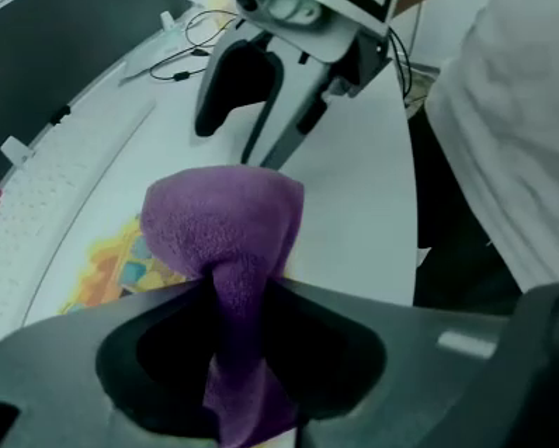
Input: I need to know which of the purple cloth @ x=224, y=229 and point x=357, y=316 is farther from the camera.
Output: the purple cloth @ x=224, y=229
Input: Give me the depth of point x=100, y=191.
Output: 180 millimetres
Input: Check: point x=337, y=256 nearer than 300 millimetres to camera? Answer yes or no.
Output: yes
